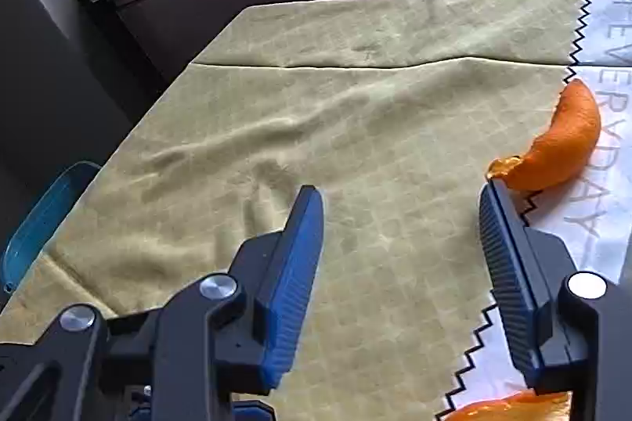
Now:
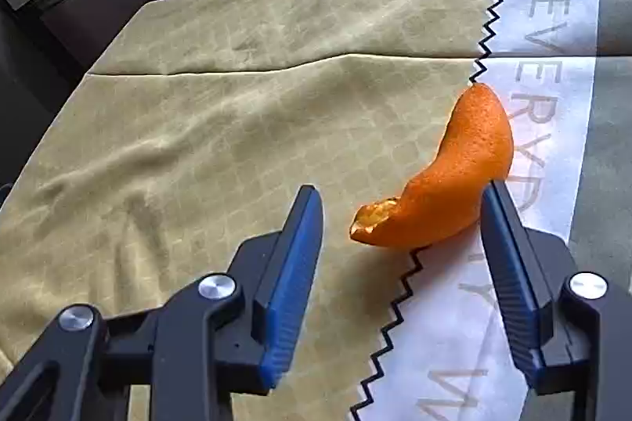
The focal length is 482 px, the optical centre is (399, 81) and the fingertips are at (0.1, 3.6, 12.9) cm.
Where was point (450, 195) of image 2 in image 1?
[567, 150]
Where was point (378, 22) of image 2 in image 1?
[490, 34]
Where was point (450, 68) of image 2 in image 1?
[548, 72]
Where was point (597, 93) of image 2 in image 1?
out of view
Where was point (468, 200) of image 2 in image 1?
[574, 155]
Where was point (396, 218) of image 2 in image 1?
[525, 163]
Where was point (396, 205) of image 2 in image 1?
[523, 156]
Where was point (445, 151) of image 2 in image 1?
[557, 121]
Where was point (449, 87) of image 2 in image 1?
[548, 85]
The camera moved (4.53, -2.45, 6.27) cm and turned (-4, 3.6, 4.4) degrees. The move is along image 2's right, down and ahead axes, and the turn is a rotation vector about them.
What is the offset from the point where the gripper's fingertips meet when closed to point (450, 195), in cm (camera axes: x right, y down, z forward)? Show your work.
Same point in image 1: (567, 150)
Lens distortion: small
With the camera's turn undone = (567, 150) rotated by (4, -3.6, -4.4) degrees = (536, 103)
Disparity in y = 103 - 195 = -92 px
Pixels from centre = 103 - 81 = 22 px
Depth = (focal length * move down - pixels from centre * move ahead) / disparity = (482 * (-2.45) - 22 * 6.27) / (-92) = (-1180.9 - 137.94) / (-92) = -1318.84 / (-92) = 14.3 cm
Right of the camera = (x - centre x) * depth / focal length = (450 - 399) * 14.3 / 482 = 1.5 cm
Down from the camera = (y - centre y) * depth / focal length = (195 - 81) * 14.3 / 482 = 3.4 cm
From the fingertips = (right, down, depth) - fingertips = (1.5, 3.4, 14.3) - (0.1, 3.6, 12.9) = (1.4, -0.2, 1.4) cm
Between the fingers? maybe
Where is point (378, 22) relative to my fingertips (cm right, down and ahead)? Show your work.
Same point in image 1: (490, 34)
Lens distortion: small
With the camera's turn undone = (490, 34) rotated by (4, -3.6, -4.4) degrees = (455, -5)
Disparity in x = 455 - 378 = 77 px
Pixels from centre = 455 - 399 = 56 px
Depth = (focal length * move right - pixels from centre * move ahead) / disparity = (482 * 4.53 - 56 * 6.27) / 77 = (2183.46 - 351.12) / 77 = 1832.34 / 77 = 23.8 cm
Right of the camera = (x - centre x) * depth / focal length = (378 - 399) * 23.8 / 482 = -1.0 cm
Down from the camera = (y - centre y) * depth / focal length = (22 - 81) * 23.8 / 482 = -2.9 cm
From the fingertips = (right, down, depth) - fingertips = (-1.0, -2.9, 23.8) - (0.1, 3.6, 12.9) = (-1.1, -6.5, 10.9) cm
Between the fingers? no
